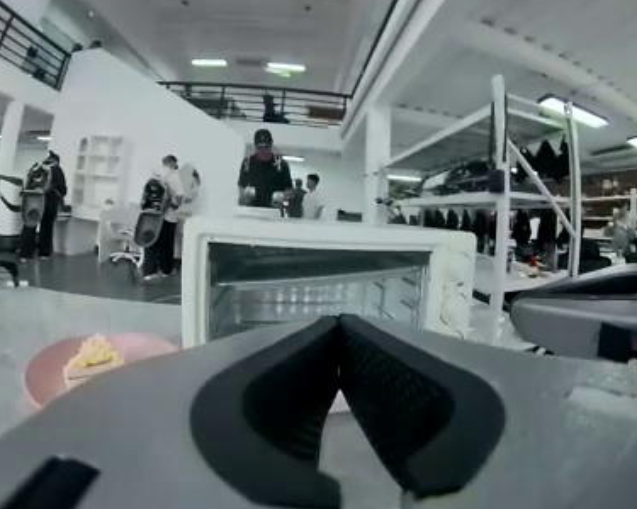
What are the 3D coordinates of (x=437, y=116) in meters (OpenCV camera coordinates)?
(1.801, -2.017, 3.212)

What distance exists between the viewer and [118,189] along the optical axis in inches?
130.18

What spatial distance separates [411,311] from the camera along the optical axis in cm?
43.2

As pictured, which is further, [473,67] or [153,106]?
[153,106]

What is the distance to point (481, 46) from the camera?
4.397ft

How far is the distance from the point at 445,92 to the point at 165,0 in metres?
6.484

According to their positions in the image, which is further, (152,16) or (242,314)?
(152,16)

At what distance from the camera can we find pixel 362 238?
35.0 centimetres

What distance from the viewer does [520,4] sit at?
96.1cm

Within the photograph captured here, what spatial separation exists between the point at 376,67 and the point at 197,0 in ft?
16.960

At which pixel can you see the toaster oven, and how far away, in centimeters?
(323, 280), 38.9 centimeters

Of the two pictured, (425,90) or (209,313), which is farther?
(425,90)

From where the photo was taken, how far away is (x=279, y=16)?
14.156 ft

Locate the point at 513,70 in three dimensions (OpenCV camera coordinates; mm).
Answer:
(2114, -1855, 1811)

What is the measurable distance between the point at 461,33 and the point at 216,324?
2.297 meters

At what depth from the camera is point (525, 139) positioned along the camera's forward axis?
1.273 m

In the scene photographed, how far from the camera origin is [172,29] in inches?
179.84

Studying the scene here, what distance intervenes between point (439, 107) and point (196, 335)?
391.9cm
